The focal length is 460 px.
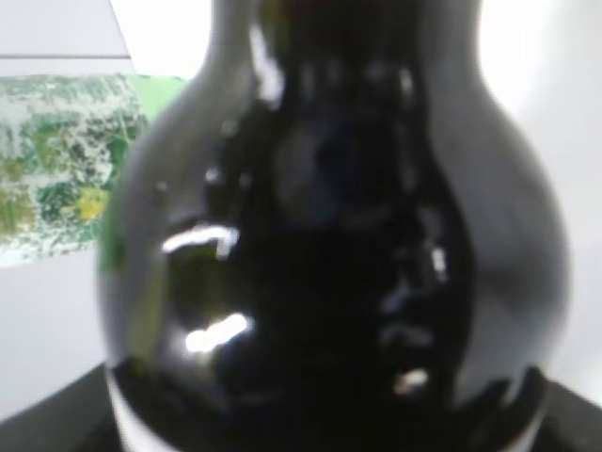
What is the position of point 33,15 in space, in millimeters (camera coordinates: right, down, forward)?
(-218, -158, 376)

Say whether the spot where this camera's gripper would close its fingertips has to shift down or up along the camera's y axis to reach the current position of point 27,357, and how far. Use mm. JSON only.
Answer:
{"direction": "down", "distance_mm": 66}

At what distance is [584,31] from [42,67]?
37.7cm

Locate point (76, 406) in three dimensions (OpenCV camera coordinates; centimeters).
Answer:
(-3.5, 3.0, 7.2)

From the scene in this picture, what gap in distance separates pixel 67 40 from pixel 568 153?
0.389 meters

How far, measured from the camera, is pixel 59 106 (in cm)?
14.3

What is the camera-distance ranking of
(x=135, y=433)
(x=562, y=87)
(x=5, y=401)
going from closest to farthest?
(x=135, y=433) < (x=562, y=87) < (x=5, y=401)

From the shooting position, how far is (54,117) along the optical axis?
0.459 ft

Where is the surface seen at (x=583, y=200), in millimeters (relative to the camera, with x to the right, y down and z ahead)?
(86, -3, 143)

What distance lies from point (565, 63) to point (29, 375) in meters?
0.350

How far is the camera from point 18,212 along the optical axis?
0.135m

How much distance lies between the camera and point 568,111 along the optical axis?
0.451 ft

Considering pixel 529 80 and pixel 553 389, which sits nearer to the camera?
pixel 553 389

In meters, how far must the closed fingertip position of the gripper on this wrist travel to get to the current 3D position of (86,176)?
0.085

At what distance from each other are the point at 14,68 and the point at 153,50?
0.345 ft

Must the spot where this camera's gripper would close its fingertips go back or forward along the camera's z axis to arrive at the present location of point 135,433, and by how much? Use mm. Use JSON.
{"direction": "back", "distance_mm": 43}

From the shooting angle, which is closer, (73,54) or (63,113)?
(63,113)

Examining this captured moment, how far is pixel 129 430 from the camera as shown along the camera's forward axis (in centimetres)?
7.4

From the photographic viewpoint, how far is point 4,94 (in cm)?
13.7

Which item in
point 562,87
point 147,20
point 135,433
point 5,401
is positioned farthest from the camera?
point 147,20

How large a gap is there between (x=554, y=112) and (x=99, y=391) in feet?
0.460

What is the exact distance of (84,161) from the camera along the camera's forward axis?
5.61 inches

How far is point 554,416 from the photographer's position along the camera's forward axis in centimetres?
7.0

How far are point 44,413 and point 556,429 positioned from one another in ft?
0.245

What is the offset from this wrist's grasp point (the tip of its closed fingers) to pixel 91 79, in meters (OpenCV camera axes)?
(-0.074, -0.077, 0.037)

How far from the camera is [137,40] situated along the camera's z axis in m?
0.386

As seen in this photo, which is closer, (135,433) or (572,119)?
(135,433)
